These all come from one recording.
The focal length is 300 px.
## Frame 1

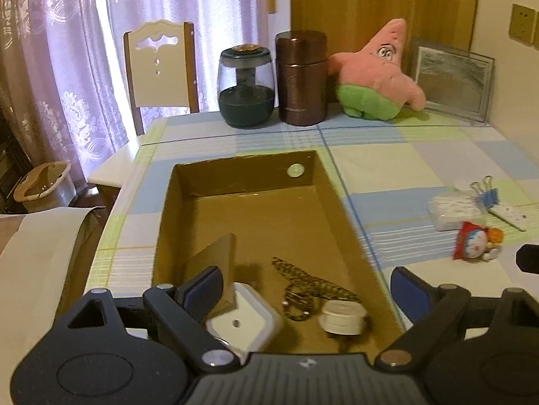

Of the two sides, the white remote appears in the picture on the right.
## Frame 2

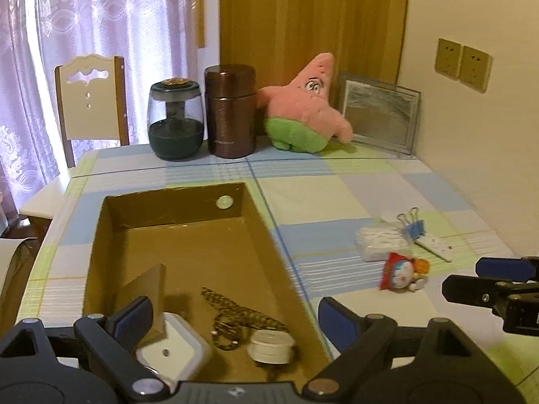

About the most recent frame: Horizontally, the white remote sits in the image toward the right.
